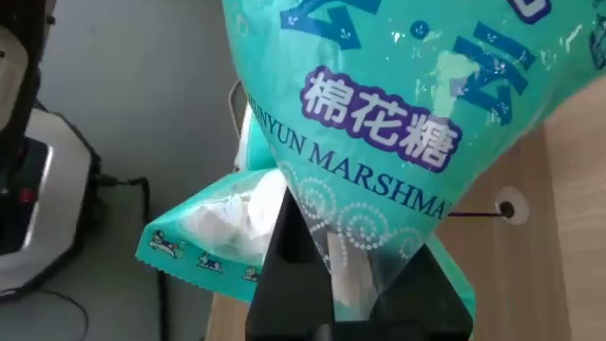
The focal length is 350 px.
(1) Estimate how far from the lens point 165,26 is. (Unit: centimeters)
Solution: 131.8 centimeters
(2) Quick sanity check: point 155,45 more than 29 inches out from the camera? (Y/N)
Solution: Y
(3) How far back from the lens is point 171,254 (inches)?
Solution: 4.6 inches
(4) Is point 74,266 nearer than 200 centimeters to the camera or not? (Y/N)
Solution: Y
